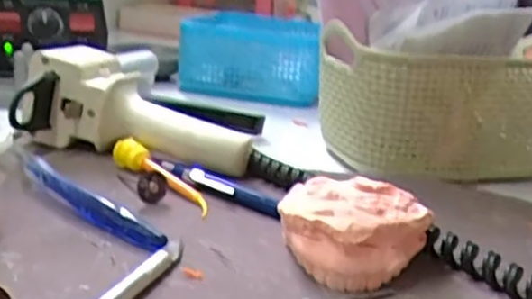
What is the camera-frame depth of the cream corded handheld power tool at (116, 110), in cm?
43.1
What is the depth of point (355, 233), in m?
0.280
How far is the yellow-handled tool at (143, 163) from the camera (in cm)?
37.9
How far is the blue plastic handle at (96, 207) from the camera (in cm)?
33.3
